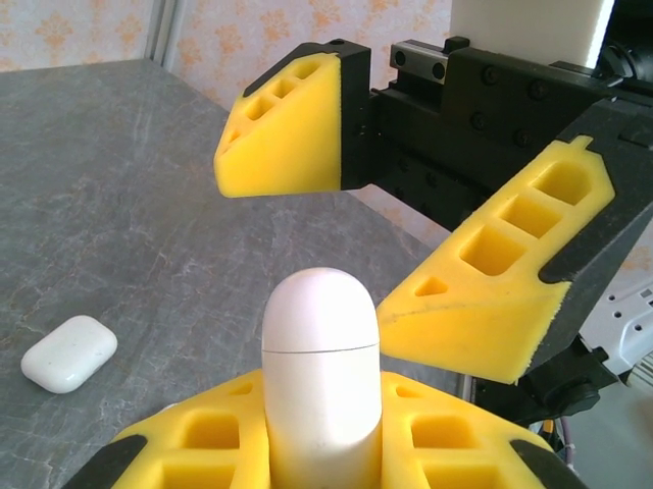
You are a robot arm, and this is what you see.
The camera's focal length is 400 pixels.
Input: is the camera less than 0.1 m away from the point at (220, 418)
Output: yes
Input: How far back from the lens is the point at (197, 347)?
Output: 0.365 m
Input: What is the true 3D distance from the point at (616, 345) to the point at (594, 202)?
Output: 0.367 m
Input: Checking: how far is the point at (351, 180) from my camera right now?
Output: 0.185 m
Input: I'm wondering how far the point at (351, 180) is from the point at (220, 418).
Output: 0.135 m
